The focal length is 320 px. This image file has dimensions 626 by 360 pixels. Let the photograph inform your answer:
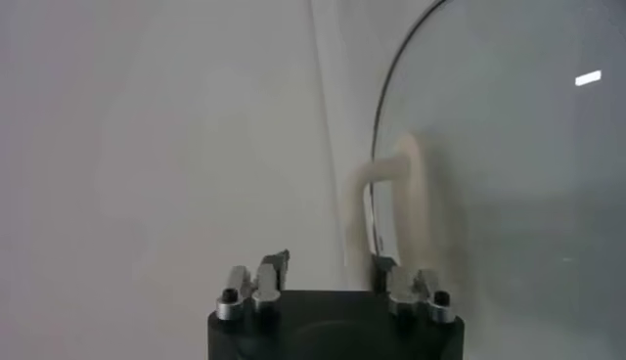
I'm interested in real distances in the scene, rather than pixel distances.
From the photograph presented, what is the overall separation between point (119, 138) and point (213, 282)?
10.86 inches

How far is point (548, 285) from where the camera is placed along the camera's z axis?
149 millimetres

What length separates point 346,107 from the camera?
41.4 centimetres

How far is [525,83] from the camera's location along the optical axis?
0.146m

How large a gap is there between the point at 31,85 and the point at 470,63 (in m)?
0.635

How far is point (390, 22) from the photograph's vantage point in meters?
0.262

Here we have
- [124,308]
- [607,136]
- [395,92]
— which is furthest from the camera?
[124,308]

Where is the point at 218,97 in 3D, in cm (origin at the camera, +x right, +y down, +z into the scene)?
(-16.3, -14.3, 53.8)

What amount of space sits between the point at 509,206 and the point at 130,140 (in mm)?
536

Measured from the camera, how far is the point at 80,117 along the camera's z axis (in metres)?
0.509

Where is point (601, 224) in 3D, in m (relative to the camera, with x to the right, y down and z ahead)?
(0.109, 0.016, 0.122)

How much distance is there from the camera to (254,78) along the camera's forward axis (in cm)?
54.8

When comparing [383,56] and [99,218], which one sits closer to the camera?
[383,56]

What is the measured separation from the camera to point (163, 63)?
1.744ft

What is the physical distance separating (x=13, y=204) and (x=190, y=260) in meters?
0.280

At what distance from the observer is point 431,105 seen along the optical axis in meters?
0.224

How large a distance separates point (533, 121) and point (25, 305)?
0.666 m

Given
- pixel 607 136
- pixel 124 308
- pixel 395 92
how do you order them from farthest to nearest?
pixel 124 308 > pixel 395 92 > pixel 607 136

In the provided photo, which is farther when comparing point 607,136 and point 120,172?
point 120,172

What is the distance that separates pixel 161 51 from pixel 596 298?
61.0 centimetres

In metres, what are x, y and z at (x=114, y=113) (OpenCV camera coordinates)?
(-0.325, -0.111, 0.515)

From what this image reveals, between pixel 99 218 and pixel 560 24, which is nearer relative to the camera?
pixel 560 24

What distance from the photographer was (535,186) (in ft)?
0.491
